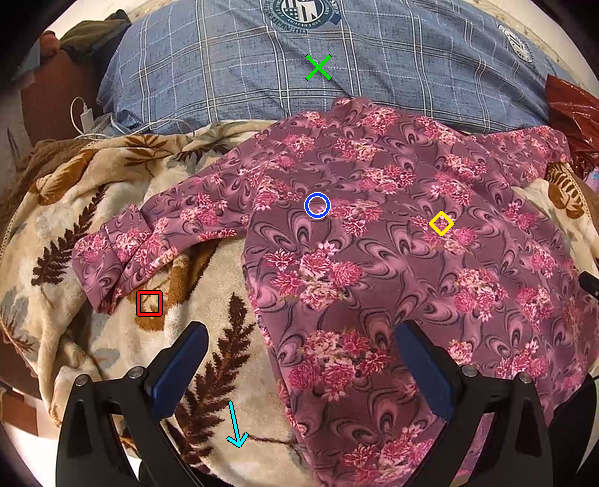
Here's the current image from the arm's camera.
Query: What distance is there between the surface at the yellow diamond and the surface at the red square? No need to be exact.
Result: About 38 centimeters
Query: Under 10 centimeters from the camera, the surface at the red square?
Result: No
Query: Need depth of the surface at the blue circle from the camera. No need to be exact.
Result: About 27 centimeters
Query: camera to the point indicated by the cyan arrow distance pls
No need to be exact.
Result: About 15 centimeters
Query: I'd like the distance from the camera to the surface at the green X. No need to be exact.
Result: About 39 centimeters
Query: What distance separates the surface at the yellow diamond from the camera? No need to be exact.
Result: About 25 centimeters
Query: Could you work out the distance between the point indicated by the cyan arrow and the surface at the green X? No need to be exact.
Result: About 64 centimeters
